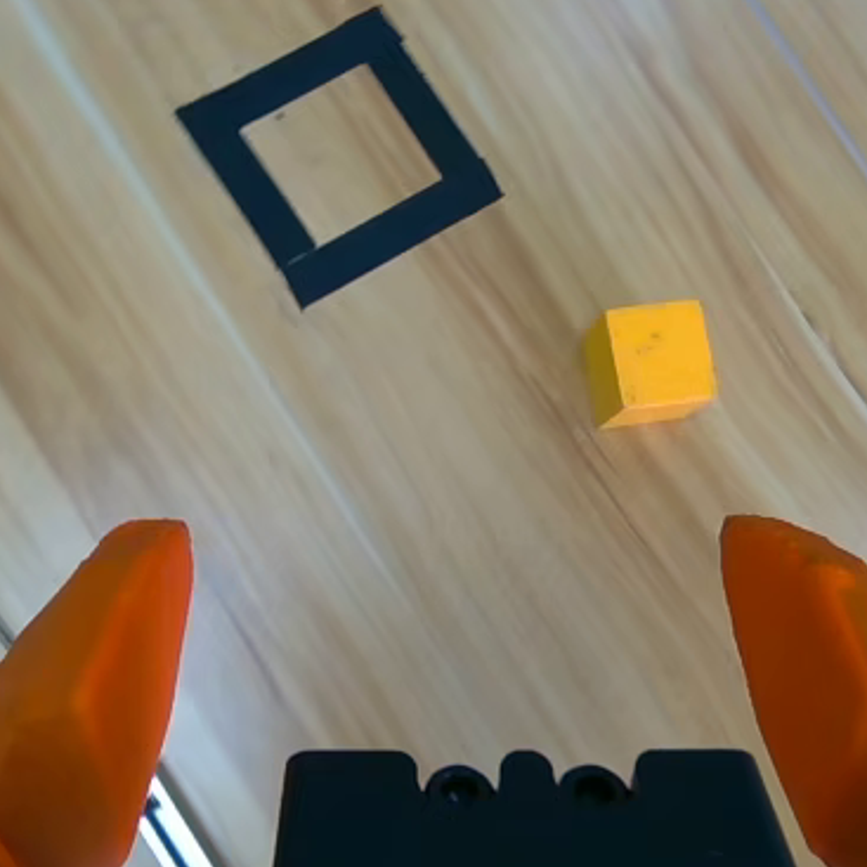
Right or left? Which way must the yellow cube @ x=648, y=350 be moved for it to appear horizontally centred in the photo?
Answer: left
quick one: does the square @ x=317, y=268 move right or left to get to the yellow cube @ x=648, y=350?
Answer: right
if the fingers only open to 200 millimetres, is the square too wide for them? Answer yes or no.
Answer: no
